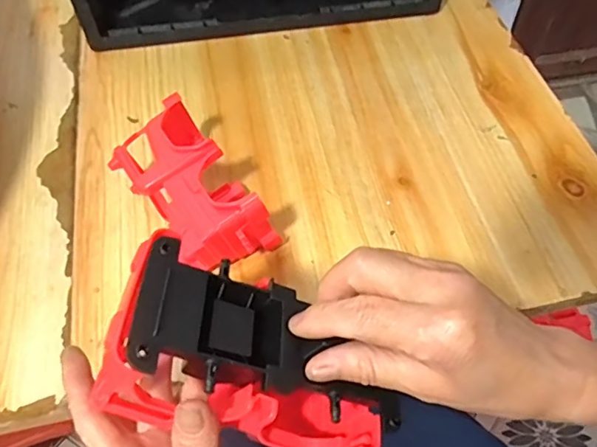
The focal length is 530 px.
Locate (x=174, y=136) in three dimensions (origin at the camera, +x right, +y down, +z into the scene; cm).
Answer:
(-11.0, -7.8, 46.9)

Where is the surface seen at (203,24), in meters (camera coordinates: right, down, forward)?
(-0.114, -0.240, 0.634)

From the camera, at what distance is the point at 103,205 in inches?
19.95

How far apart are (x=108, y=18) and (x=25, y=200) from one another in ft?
0.825

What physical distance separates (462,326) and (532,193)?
332mm

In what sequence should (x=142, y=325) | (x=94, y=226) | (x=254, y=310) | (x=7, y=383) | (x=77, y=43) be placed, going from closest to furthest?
(x=142, y=325) < (x=254, y=310) < (x=7, y=383) < (x=94, y=226) < (x=77, y=43)

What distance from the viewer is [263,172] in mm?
525

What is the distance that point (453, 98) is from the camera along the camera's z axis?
0.576m

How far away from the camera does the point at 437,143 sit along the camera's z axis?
0.543 m

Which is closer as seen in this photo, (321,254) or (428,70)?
(321,254)

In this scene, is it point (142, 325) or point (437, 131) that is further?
point (437, 131)

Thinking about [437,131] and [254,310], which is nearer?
[254,310]

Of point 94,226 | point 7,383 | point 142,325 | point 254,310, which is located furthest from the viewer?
point 94,226

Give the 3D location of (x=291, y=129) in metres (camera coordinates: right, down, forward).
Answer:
(-0.007, -0.100, 0.558)

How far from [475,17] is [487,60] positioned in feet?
0.269

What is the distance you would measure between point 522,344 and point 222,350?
14.2cm

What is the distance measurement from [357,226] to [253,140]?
149mm

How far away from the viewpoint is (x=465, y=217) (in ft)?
1.612

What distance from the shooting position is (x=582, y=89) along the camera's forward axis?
4.386ft

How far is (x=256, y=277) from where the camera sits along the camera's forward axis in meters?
0.459

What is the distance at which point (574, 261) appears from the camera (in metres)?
0.465

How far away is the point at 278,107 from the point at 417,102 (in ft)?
0.498

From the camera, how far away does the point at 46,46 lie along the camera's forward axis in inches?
25.24
